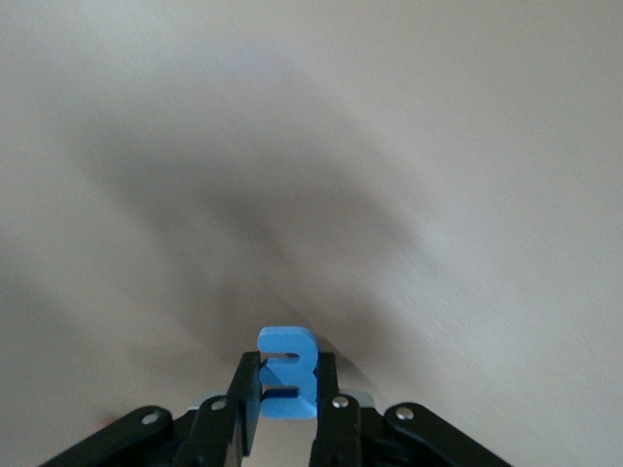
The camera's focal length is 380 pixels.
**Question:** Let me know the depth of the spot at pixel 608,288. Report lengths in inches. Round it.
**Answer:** Around 6 inches.

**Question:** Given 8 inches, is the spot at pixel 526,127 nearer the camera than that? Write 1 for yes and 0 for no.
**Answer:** 1

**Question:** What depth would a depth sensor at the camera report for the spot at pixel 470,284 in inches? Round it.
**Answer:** Around 6 inches.

